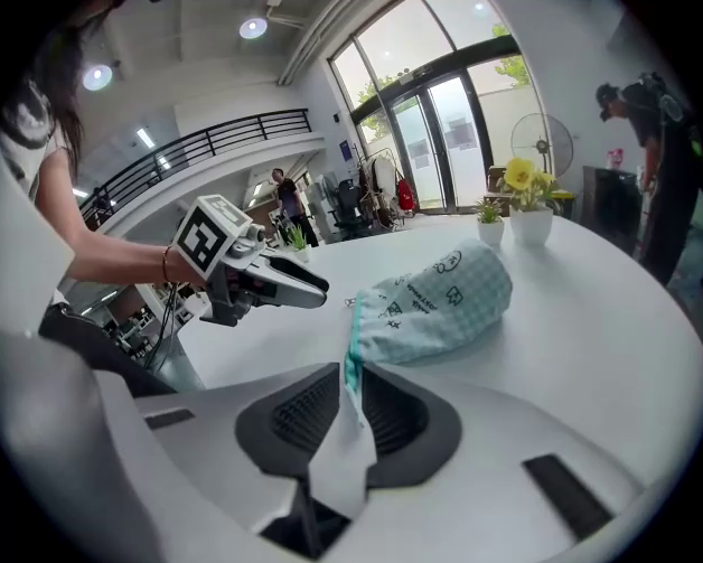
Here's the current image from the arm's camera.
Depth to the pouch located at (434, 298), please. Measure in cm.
about 16.4 centimetres
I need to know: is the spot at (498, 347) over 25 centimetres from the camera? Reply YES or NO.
NO
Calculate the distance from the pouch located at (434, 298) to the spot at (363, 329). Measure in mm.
about 83 millimetres
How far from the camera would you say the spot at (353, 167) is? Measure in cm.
about 344.6 centimetres
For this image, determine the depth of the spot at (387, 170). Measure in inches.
about 112.0 inches
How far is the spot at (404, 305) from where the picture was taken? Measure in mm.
about 188 millimetres
